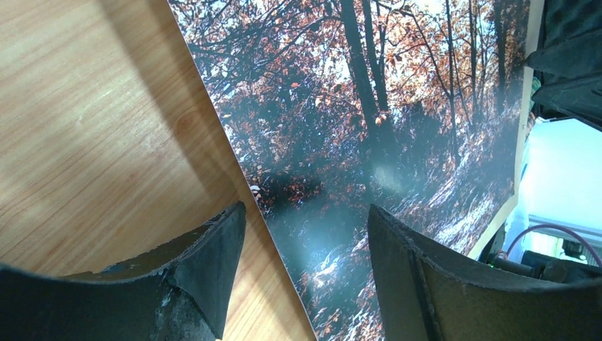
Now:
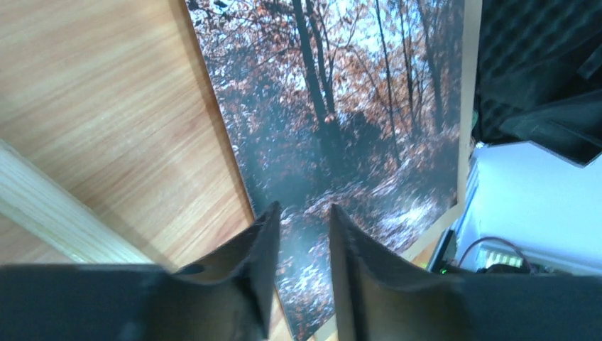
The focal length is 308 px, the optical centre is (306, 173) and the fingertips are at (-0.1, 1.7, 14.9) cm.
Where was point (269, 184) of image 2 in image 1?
[306, 227]
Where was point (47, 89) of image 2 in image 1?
out of view
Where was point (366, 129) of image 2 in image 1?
[424, 125]
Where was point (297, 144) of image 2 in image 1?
[340, 163]
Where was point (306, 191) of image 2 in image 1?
[353, 223]
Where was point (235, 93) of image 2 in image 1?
[247, 103]
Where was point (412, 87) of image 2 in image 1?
[475, 58]
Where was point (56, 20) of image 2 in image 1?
out of view
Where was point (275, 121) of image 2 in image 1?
[310, 137]
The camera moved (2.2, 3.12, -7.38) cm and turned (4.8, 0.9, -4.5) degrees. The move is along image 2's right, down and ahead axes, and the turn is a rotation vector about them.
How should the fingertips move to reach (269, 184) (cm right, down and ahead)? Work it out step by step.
Same point in image 1: (306, 227)
Lens distortion: small
Corrected for the turn = (306, 227) rotated by (-4.8, -0.9, 4.5) degrees = (296, 254)
Parallax in y = 254 - 184 = 70 px
Pixels from centre = 254 - 173 = 81 px
Depth = (focal length * move down - pixels from centre * move ahead) / parallax = (308 * 3.12 - 81 * (-7.38)) / 70 = (960.96 - (-597.78)) / 70 = 1558.74 / 70 = 22.3 cm
Right of the camera = (x - centre x) * depth / focal length = (269 - 306) * 22.3 / 308 = -2.7 cm
Down from the camera = (y - centre y) * depth / focal length = (184 - 173) * 22.3 / 308 = 0.8 cm
Offset = (right, down, depth) - fingertips = (-2.7, 0.8, 22.3) - (-0.1, 1.7, 14.9) = (-2.6, -0.9, 7.4) cm
Between the fingers? no
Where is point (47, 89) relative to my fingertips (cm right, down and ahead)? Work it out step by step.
Same point in image 1: out of view, so can't triangulate
Estimated depth ~ 13.1 cm
Right of the camera ~ -11.2 cm
Down from the camera ~ -3.6 cm
Offset = (right, down, depth) - fingertips = (-11.2, -3.6, 13.1) - (-0.1, 1.7, 14.9) = (-11.1, -5.3, -1.8) cm
Between the fingers? no
